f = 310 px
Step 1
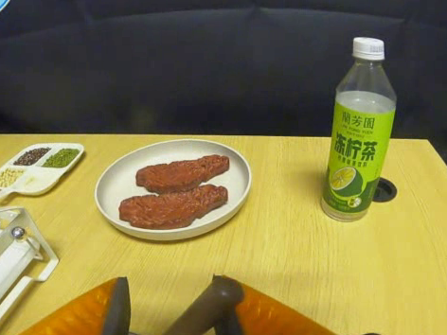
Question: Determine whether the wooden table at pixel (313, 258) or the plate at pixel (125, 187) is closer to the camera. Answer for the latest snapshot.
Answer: wooden table

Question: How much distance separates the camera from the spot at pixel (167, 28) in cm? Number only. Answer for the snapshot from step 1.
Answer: 50.0

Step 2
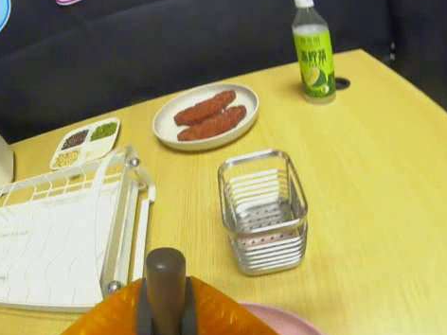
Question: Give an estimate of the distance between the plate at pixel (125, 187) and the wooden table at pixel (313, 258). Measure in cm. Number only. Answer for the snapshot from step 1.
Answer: 26.0

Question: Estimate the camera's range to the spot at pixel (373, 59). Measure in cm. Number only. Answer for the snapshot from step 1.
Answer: 23.9

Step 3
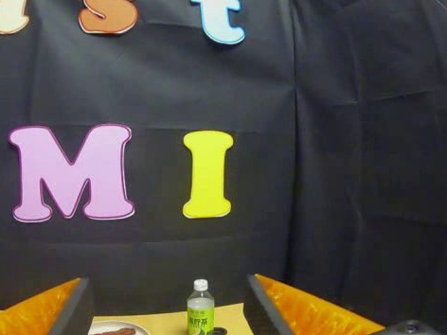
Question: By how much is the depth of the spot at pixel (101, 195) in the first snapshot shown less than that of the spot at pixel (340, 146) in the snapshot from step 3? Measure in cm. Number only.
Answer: 59.0

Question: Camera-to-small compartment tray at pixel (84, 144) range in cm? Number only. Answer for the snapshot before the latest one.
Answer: 59.4

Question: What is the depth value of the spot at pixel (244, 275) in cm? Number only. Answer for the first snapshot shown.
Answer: 27.7

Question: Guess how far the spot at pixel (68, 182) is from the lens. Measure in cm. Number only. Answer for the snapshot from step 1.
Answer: 43.9

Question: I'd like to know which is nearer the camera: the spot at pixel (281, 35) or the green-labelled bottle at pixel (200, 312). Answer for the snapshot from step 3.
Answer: green-labelled bottle at pixel (200, 312)

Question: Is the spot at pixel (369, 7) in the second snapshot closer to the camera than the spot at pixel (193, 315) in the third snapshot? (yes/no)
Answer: No.

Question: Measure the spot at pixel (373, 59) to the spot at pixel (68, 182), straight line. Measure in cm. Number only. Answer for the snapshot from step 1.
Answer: 44.8

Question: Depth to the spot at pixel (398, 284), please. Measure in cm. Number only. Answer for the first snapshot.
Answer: 24.1

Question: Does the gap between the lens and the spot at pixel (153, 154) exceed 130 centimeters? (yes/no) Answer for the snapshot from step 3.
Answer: No.

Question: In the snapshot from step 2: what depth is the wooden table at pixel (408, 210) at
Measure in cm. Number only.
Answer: 31.1

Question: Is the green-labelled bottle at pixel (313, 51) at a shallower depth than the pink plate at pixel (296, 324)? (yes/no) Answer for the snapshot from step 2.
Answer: No.

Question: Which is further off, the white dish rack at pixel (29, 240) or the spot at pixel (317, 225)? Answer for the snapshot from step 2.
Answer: white dish rack at pixel (29, 240)

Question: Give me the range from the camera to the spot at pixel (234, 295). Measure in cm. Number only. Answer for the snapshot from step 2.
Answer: 29.2

